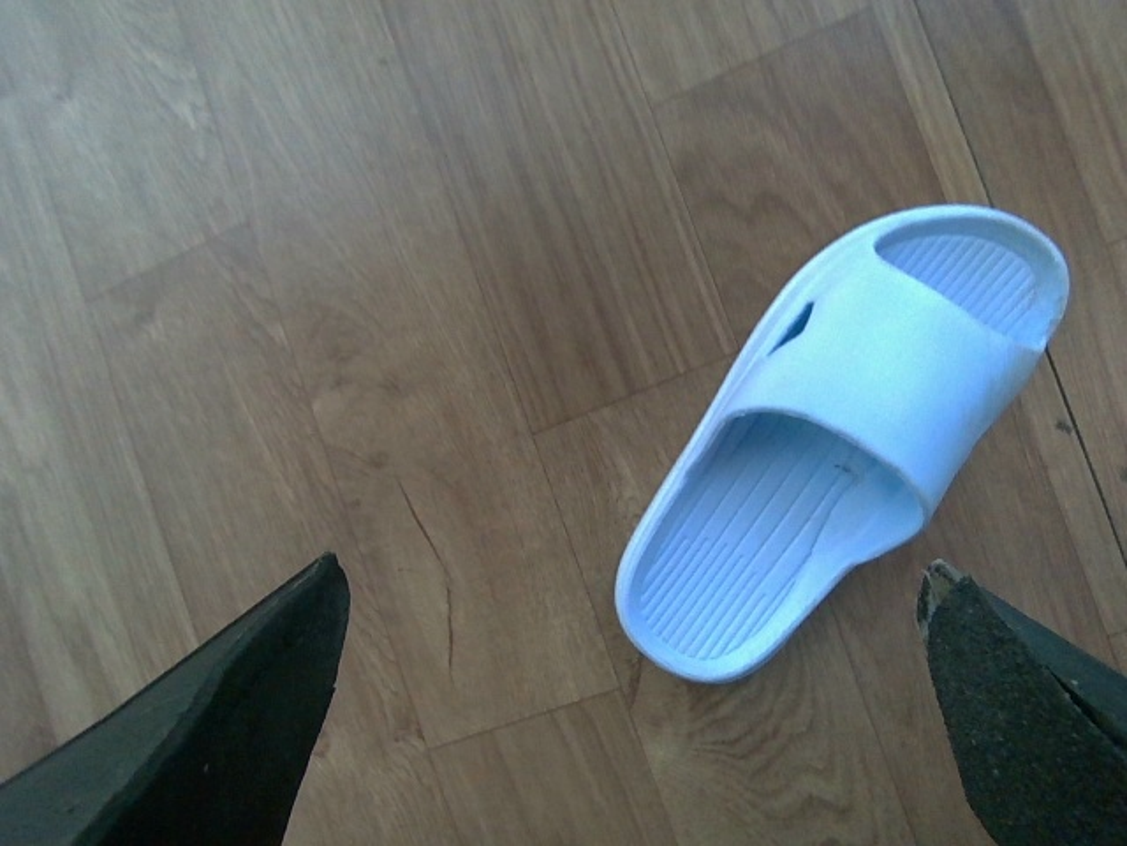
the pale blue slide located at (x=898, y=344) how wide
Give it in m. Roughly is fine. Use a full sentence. A gripper closing on the pale blue slide located at (x=898, y=344) needs an opening of about 0.10 meters.
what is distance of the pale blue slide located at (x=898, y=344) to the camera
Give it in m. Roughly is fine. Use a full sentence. Relative to the camera, the pale blue slide located at (x=898, y=344) sits at a depth of 0.26 meters.
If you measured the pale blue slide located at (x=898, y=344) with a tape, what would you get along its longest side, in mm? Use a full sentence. Judging from the image, the pale blue slide located at (x=898, y=344) is about 233 millimeters long.
